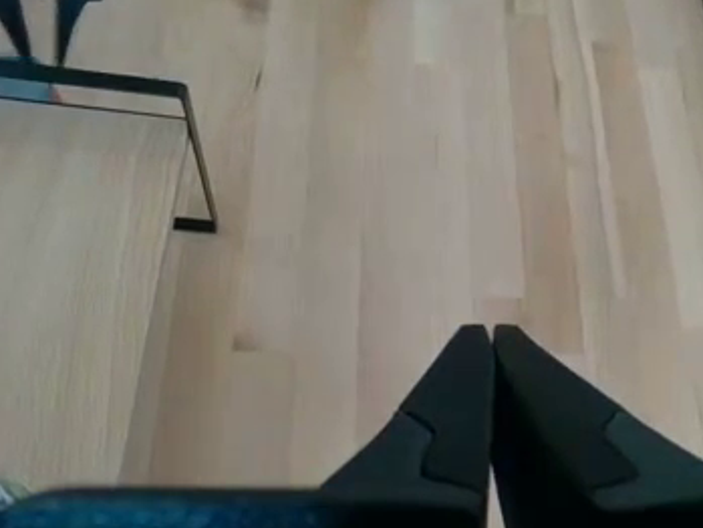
ok so the spot at (496, 414) and the spot at (256, 97), which one is further away from the camera in this shot
=> spot at (256, 97)
Let me know the depth of the spot at (641, 398). I need it in cm. Round it. Just the number.
=> 51
Can you tell if the spot at (407, 27) is more than 100 cm away from the camera?
=> no
How far away from the viewer does the spot at (220, 188) sit? I need it in cm. Round it. Just the number.
=> 56
